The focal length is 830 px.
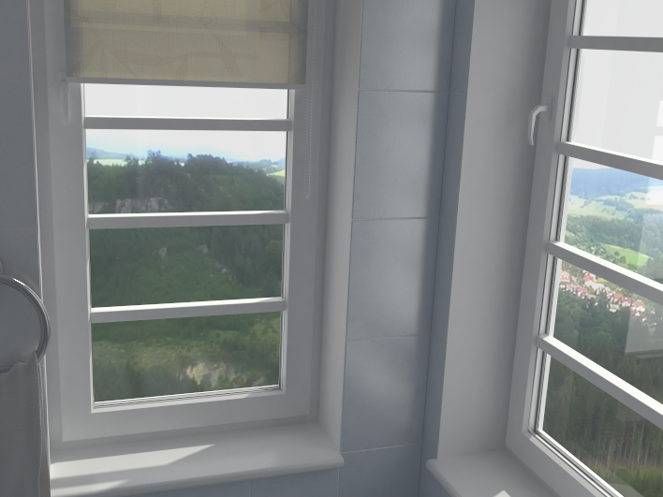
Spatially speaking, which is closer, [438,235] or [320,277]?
[438,235]

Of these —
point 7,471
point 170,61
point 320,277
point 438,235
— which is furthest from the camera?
point 320,277

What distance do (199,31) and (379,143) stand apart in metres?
0.53

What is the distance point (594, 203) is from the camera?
1.92 meters

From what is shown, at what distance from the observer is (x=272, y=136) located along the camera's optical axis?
2.24 metres

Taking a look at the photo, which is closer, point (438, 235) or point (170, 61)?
point (170, 61)

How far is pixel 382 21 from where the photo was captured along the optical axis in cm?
205

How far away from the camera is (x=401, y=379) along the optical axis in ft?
7.60

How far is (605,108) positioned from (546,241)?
389 millimetres

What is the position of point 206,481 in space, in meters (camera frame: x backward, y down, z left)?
(-2.16, 0.61, 0.32)

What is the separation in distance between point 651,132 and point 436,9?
0.65 metres

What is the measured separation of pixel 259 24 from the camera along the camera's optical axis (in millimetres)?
2126

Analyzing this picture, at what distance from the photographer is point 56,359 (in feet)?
7.27

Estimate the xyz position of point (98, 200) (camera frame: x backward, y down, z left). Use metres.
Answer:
(-2.14, -0.12, 0.59)

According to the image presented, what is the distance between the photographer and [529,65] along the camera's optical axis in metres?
2.09

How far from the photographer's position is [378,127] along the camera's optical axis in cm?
211

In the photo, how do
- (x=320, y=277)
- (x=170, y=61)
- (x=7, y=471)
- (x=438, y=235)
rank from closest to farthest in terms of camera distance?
(x=7, y=471) → (x=170, y=61) → (x=438, y=235) → (x=320, y=277)

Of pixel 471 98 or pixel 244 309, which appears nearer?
pixel 471 98

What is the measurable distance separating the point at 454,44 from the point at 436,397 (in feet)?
3.12

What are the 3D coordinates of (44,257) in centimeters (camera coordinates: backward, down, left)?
(-214, 2, 73)

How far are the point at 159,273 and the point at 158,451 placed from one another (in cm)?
49

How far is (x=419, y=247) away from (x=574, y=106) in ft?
1.79

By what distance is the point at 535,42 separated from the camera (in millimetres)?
2082
